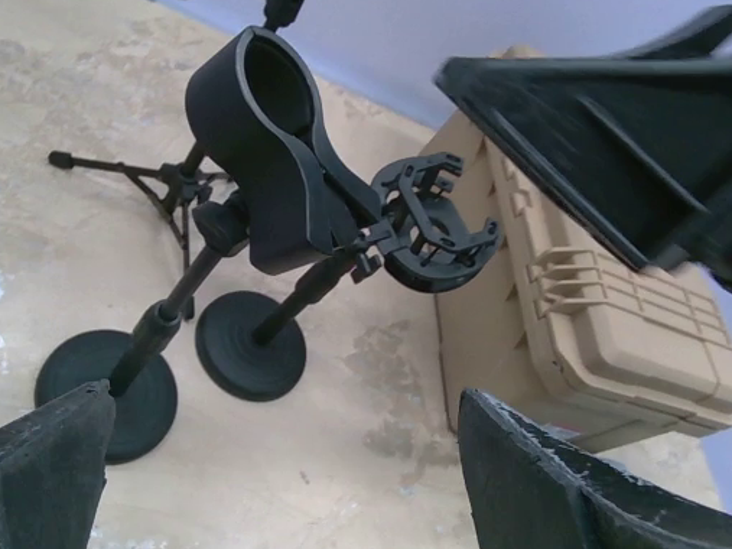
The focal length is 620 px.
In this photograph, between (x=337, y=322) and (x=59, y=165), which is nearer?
(x=59, y=165)

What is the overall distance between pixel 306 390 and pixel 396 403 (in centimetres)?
10.5

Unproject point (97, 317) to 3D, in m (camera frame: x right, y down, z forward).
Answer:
(-0.227, 0.036, 0.506)

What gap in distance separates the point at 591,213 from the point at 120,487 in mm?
399

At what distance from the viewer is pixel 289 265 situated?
266 millimetres

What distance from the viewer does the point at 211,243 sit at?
0.947 feet

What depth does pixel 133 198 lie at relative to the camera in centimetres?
58.9

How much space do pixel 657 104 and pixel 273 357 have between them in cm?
43.6

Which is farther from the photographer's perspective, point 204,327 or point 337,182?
point 204,327

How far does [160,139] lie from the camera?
64.6 centimetres

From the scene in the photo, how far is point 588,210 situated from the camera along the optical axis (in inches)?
7.80

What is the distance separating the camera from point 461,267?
45.4 cm

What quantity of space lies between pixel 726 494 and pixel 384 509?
1.954 feet

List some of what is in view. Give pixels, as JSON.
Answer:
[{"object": "empty shock mount", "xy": [435, 226]}]

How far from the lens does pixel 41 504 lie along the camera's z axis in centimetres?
10.0

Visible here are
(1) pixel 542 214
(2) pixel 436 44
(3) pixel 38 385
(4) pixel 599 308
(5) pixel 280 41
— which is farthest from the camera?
(2) pixel 436 44

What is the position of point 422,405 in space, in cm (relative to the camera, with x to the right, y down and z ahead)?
(5.8, 14.0, 66.4)

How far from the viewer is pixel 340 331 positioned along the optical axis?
2.139 ft
